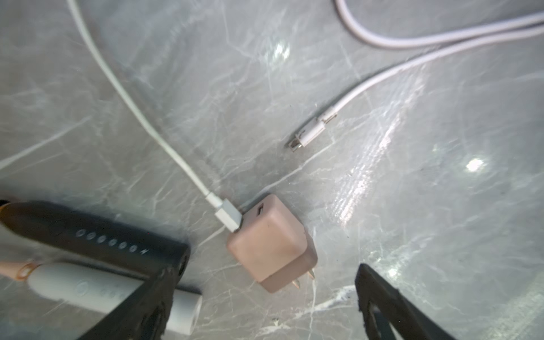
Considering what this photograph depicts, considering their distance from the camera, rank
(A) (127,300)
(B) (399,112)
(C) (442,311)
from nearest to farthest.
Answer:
(A) (127,300) → (B) (399,112) → (C) (442,311)

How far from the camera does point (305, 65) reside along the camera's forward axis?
0.369 feet

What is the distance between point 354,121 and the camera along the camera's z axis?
0.118 meters

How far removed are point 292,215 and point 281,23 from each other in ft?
0.353

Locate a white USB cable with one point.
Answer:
(147,123)

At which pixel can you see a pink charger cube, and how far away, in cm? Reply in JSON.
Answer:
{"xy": [271, 244], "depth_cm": 11.4}

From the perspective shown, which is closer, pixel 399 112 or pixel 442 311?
pixel 399 112

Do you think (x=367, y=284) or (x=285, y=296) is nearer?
(x=367, y=284)

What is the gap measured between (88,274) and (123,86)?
0.465 ft

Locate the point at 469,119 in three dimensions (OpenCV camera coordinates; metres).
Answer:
(0.121, -0.027, 0.113)

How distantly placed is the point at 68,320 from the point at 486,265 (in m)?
0.359

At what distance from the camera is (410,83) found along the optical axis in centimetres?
11.1

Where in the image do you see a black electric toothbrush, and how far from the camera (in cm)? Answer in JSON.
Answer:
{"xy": [97, 235], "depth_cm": 13.7}

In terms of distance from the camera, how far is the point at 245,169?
0.431 ft

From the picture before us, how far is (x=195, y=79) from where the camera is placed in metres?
0.119

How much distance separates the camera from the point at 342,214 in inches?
5.30

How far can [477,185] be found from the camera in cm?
12.2

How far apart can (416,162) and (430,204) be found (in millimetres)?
31

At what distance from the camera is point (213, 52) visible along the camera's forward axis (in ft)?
0.375

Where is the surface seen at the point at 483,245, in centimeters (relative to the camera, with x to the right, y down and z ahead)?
(15.1, 5.1, 13.2)

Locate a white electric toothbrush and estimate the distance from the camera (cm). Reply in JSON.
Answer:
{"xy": [102, 289], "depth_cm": 14.6}
